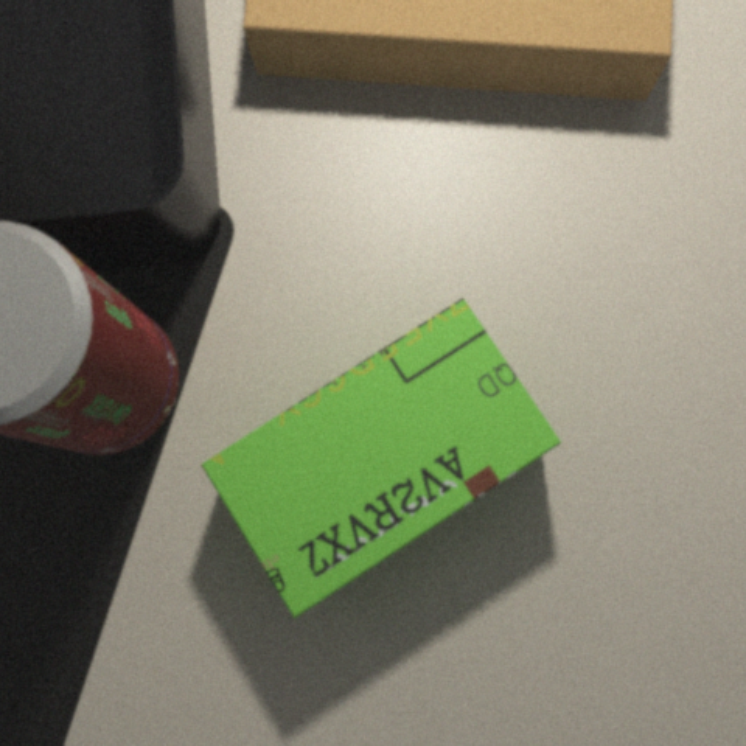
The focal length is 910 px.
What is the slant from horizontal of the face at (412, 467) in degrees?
0
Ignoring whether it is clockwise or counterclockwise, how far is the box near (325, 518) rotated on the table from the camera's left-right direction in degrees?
33
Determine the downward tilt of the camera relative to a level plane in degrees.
80
